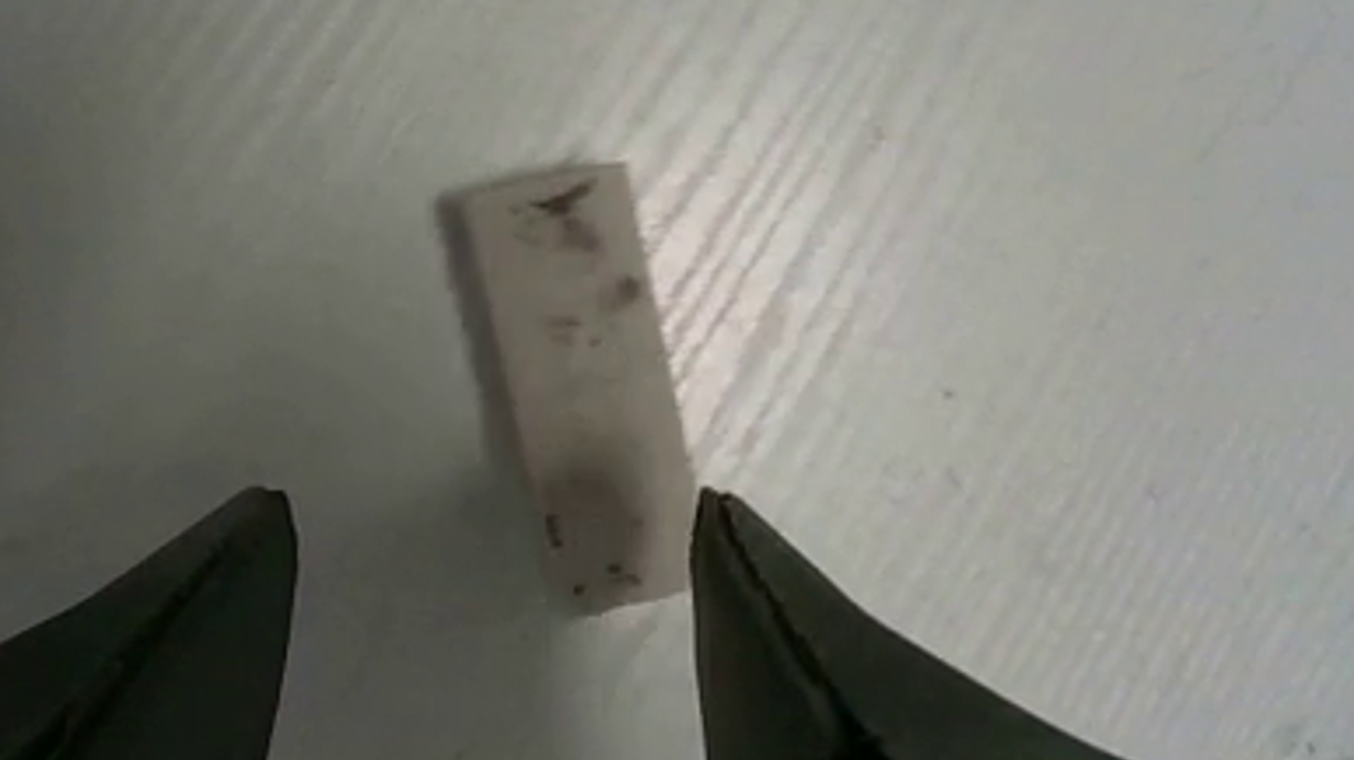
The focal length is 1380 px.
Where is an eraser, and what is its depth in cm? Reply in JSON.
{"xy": [572, 390], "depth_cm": 16.7}
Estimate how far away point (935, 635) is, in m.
0.189
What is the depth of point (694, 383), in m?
0.180
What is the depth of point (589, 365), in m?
0.167
